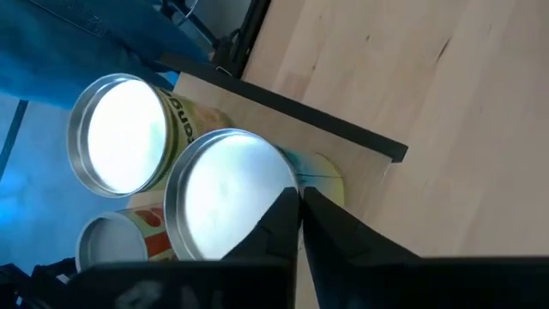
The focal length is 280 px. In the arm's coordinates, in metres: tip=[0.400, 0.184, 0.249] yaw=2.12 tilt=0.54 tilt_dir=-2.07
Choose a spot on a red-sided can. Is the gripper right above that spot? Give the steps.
Red-sided can: pixel (112, 240)
Where the gripper would land: (341, 188)
Offset right in the image: about -0.156 m
Offset up in the image: about -0.036 m
Image right, in the arm's axes = (cos(yaw), sin(yaw)) = (cos(2.12), sin(2.12)) = (-0.522, 0.853)
Image up, in the arm's axes = (-sin(yaw), cos(yaw)) = (-0.853, -0.522)
Move = offset right * image right + offset up * image up = -0.156 * (-0.522, 0.853) + (-0.036) * (-0.853, -0.522) = (0.112, -0.114) m
Goal = tip + move = (0.400, 0.184) + (0.112, -0.114) = (0.512, 0.070) m
Distance to move = sqrt(0.112^2 + (-0.114)^2) = 0.160 m
Lined up (within 0.02 m)? 0.160 >= 0.02, so no
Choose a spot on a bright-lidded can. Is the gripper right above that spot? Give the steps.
Bright-lidded can: pixel (228, 193)
Where the gripper would land: (341, 188)
Offset right in the image: about -0.036 m
Offset up in the image: about 0.002 m
Image right, in the arm's axes = (cos(yaw), sin(yaw)) = (cos(2.12), sin(2.12)) = (-0.522, 0.853)
Image up, in the arm's axes = (-sin(yaw), cos(yaw)) = (-0.853, -0.522)
Move = offset right * image right + offset up * image up = -0.036 * (-0.522, 0.853) + 0.002 * (-0.853, -0.522) = (0.017, -0.032) m
Goal = tip + move = (0.400, 0.184) + (0.017, -0.032) = (0.417, 0.152) m
Distance to move = sqrt(0.017^2 + (-0.032)^2) = 0.036 m
Lined up (within 0.02 m)? 0.036 >= 0.02, so no
